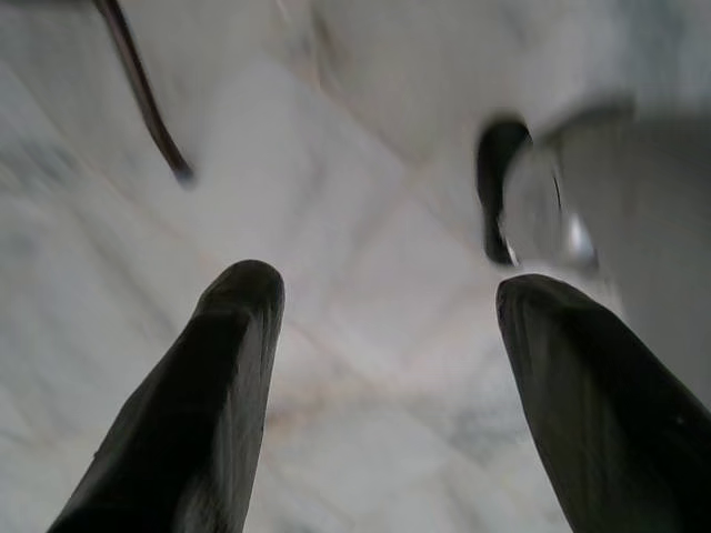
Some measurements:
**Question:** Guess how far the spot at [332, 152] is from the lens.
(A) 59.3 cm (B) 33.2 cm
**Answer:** (A)

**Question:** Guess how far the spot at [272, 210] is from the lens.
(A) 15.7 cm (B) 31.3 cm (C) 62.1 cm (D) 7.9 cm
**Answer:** (C)

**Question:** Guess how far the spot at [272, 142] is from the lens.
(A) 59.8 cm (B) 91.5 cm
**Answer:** (A)

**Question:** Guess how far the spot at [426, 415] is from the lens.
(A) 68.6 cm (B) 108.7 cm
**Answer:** (A)

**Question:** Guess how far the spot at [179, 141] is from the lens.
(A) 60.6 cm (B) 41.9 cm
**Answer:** (A)

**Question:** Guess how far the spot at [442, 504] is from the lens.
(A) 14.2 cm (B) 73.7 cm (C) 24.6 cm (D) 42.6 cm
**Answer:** (B)

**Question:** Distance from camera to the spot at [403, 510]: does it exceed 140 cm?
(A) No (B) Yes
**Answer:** (A)

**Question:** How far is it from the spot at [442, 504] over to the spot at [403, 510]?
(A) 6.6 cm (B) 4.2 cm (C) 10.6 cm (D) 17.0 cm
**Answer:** (A)

